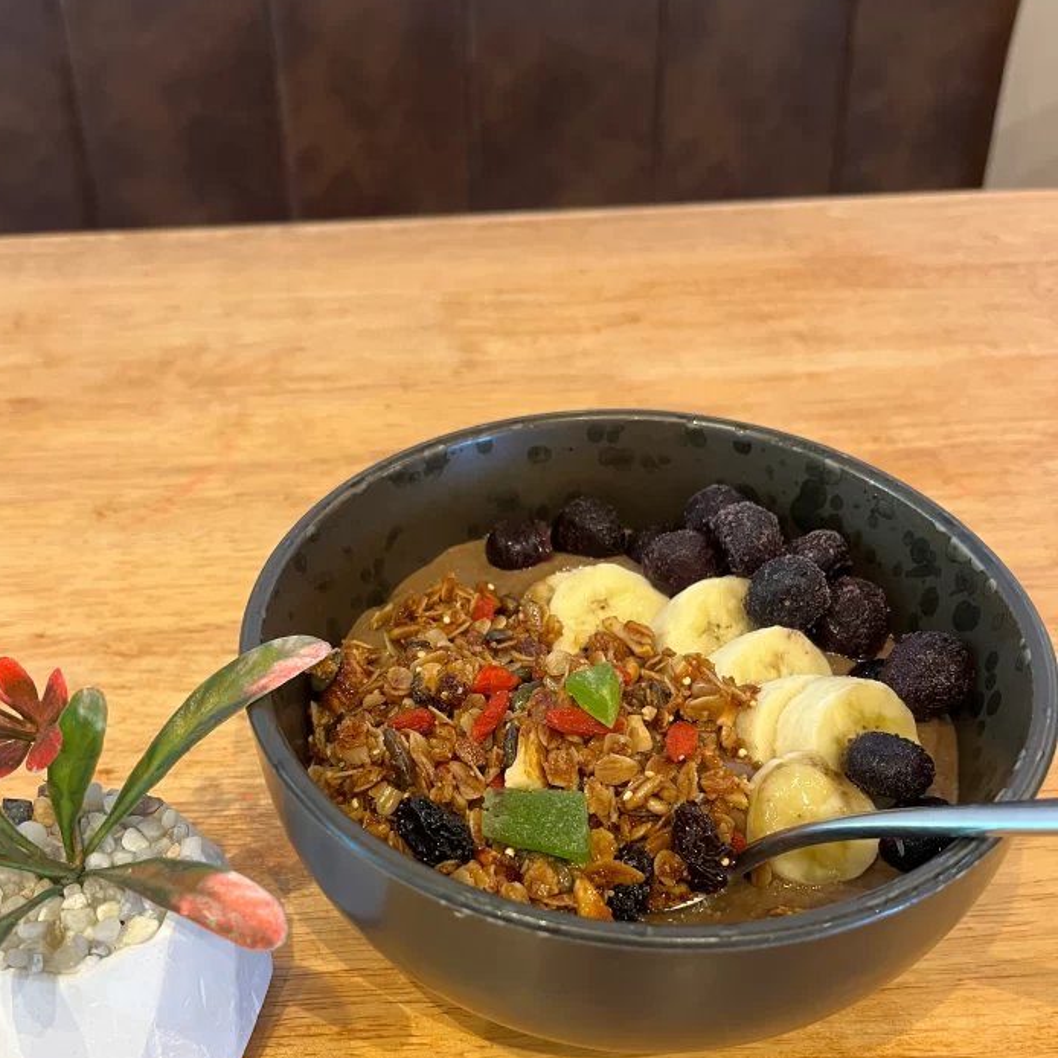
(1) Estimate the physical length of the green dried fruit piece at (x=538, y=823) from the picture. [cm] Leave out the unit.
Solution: 2.3
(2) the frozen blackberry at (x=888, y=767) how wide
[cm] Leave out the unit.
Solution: 1.4
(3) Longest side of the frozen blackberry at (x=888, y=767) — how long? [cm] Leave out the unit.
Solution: 2.0
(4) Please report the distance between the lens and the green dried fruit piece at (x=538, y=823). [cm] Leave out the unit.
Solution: 36.9
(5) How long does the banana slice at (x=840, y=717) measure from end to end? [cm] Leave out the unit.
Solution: 2.9
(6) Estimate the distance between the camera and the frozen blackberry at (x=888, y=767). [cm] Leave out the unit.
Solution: 38.1
